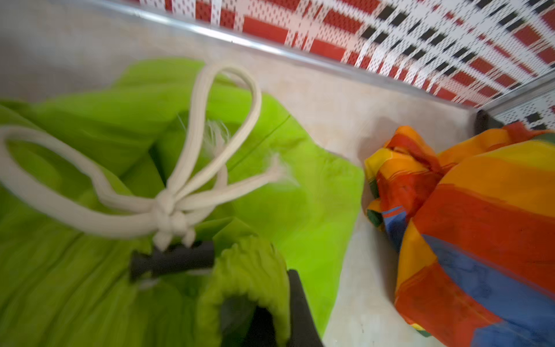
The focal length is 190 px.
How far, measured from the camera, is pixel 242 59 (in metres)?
0.234

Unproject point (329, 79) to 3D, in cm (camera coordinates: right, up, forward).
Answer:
(7.3, 12.9, 29.1)

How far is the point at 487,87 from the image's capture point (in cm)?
48.0

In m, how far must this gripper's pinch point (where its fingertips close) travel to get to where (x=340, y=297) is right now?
0.137

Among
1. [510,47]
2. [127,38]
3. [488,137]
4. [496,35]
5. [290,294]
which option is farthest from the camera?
[510,47]

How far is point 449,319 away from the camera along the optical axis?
15.5 cm

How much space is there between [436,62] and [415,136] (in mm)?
251

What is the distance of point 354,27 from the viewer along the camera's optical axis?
31.3 cm

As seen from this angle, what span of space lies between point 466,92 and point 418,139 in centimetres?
37.8

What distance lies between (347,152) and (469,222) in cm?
13.5

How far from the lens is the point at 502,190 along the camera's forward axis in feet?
0.578

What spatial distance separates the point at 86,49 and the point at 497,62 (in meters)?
0.692

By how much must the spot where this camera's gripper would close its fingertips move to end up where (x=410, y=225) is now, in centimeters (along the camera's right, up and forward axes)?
(13.1, 0.0, 10.3)

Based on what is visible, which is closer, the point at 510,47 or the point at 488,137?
the point at 488,137

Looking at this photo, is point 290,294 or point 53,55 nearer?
point 290,294

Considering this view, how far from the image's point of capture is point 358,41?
1.110 ft

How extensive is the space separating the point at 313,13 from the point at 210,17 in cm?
14.6

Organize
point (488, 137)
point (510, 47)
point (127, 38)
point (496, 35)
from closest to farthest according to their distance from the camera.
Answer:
point (127, 38) → point (488, 137) → point (496, 35) → point (510, 47)

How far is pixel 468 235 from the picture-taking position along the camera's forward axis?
164 mm

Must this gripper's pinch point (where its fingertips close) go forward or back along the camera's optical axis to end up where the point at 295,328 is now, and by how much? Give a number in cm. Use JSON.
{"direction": "back", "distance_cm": 3.5}

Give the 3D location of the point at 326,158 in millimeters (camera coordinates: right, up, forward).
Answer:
(52, 15, 221)

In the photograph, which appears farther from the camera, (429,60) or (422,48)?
(429,60)

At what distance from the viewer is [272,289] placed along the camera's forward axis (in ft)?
0.232

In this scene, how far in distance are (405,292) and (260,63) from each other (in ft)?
0.933

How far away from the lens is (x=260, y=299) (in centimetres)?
6.7

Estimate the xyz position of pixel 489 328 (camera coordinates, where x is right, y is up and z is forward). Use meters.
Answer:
(0.155, -0.109, 0.144)

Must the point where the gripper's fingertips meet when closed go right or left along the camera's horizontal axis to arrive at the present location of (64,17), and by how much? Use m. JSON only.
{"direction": "left", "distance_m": 0.185}
